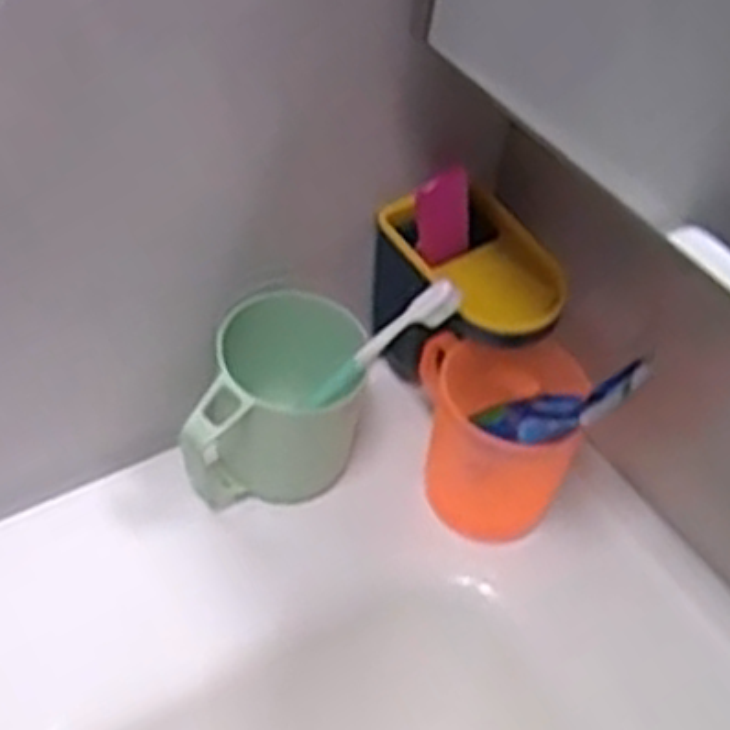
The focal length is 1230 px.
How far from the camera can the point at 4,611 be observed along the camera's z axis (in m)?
0.676

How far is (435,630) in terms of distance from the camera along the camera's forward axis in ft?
2.353

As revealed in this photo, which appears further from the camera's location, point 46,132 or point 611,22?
point 611,22

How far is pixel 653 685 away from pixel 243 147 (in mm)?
379

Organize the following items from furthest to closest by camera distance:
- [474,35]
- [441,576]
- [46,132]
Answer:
[441,576] → [474,35] → [46,132]

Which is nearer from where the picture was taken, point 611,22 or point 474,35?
point 474,35

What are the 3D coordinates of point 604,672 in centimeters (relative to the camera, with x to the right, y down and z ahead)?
(13.2, 17.0, 73.1)

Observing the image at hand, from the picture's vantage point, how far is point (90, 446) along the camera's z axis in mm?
718

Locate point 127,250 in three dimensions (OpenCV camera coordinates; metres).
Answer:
(-0.129, -0.062, 0.653)

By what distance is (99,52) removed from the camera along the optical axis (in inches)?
21.18

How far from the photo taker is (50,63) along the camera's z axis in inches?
20.53

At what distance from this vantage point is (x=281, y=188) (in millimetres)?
683

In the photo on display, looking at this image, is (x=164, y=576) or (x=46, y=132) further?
(x=164, y=576)

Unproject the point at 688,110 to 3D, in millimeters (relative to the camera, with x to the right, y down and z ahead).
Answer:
(228, -182, 886)

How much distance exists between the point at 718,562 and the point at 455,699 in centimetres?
16.8

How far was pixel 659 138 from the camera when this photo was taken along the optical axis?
89.0 centimetres

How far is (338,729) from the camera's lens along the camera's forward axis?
0.711m

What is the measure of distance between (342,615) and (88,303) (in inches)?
8.90

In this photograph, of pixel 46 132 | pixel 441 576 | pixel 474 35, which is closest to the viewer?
pixel 46 132

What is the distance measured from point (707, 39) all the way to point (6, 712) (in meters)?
0.607

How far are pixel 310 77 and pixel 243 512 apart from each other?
0.257 meters

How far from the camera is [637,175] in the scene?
90.9 centimetres

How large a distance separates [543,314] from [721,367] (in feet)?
0.367
